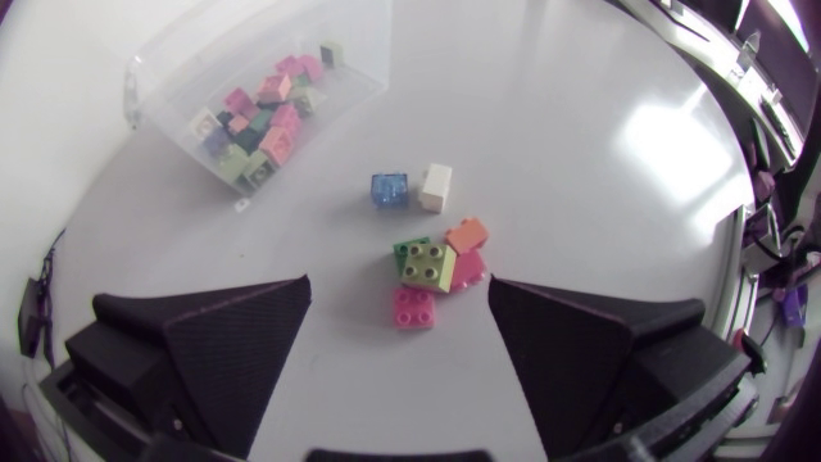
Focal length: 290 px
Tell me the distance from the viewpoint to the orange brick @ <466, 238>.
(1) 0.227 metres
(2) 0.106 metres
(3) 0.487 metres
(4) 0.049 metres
1
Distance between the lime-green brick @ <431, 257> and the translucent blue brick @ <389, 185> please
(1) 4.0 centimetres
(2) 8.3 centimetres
2
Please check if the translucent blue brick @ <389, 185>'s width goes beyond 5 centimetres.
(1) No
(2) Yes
1
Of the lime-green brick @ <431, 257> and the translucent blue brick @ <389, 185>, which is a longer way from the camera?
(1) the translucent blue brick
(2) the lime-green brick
1
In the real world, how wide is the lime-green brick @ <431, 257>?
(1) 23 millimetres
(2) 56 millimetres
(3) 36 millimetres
3
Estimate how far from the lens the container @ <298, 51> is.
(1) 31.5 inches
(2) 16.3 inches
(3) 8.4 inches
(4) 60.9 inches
3
